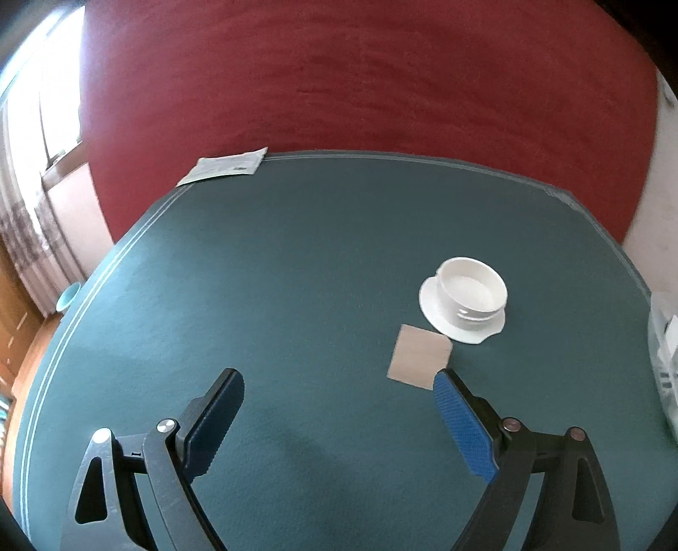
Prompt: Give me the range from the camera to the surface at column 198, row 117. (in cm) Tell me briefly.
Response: Somewhere near 37.5 cm.

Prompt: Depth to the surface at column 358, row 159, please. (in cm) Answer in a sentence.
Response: It's about 37.2 cm away.

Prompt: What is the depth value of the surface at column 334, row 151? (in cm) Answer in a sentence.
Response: I'd estimate 40.3 cm.

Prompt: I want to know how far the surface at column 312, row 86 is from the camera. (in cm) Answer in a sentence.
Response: Its depth is about 35.5 cm.

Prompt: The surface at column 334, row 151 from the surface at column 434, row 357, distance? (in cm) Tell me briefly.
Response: Looks like 39.6 cm.

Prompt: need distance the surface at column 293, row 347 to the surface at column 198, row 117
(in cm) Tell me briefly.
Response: About 51.3 cm apart.

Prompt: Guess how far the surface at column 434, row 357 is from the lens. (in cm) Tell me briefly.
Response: 12.9 cm.

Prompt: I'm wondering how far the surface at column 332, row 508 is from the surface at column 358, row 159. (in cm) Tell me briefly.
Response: 42.1 cm

